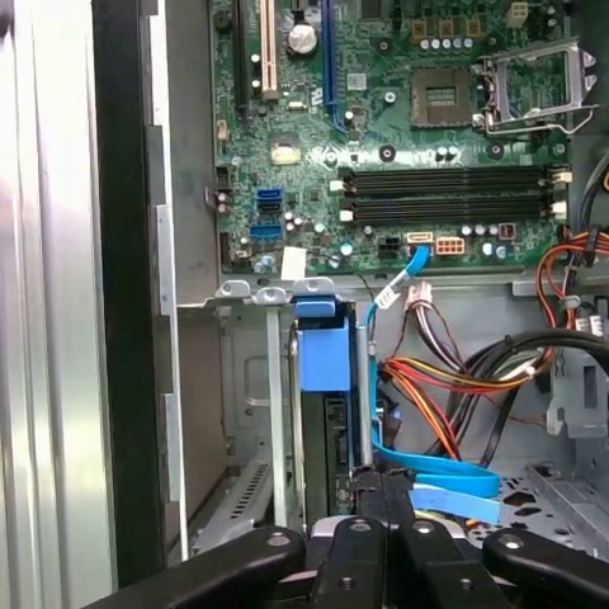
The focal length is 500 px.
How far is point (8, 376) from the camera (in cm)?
38.1
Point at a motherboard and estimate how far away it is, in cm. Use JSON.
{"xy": [358, 152], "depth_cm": 35.5}
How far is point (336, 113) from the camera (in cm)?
35.4
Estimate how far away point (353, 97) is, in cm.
35.4
